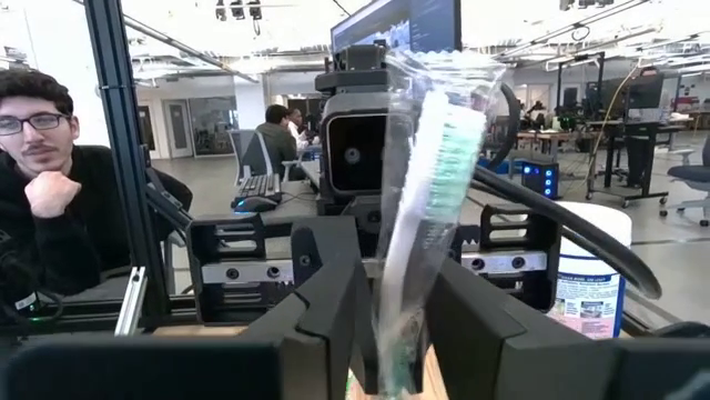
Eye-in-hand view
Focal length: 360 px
Is the toothbrush at (452, 123) on the gripper's right or left side? -> right
